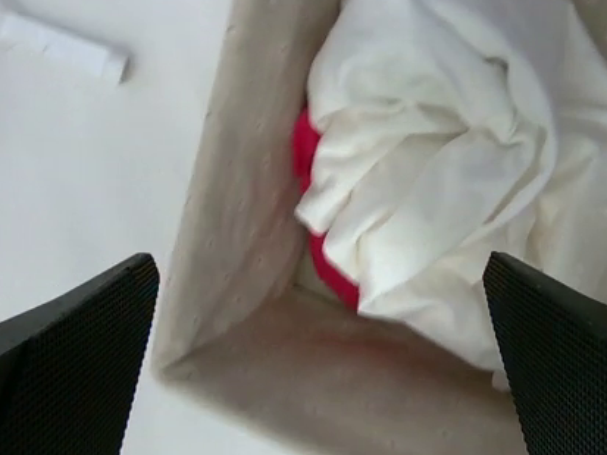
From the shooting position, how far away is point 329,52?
0.303 m

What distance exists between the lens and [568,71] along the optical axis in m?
0.298

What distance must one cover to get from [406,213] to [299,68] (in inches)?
4.89

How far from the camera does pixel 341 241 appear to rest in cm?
31.6

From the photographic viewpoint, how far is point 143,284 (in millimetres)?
139

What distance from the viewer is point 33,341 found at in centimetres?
9.1

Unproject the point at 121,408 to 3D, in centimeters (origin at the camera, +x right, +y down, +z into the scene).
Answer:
(-3.9, 3.8, 12.6)

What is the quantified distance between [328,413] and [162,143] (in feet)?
1.002

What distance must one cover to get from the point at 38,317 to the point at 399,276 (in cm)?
22.6

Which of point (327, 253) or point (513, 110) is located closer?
point (513, 110)

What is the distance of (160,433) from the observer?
0.557 metres

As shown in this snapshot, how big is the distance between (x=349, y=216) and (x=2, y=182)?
0.450 meters

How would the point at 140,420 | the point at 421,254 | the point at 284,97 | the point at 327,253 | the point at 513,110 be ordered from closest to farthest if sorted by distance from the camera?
1. the point at 513,110
2. the point at 421,254
3. the point at 327,253
4. the point at 284,97
5. the point at 140,420

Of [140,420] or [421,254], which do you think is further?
[140,420]

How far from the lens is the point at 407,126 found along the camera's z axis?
29.8cm

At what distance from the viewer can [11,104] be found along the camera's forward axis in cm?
59.7

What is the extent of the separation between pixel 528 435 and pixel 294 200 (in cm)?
30.9

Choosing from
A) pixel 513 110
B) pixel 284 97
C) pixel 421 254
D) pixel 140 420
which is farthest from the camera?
pixel 140 420

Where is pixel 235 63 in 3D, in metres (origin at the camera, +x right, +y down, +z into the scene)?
(-0.035, -0.086, 0.299)

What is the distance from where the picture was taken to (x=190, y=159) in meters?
0.519

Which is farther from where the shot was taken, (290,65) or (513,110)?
(290,65)

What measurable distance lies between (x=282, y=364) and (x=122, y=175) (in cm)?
27.6

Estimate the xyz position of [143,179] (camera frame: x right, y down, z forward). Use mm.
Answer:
(-149, -45, 539)
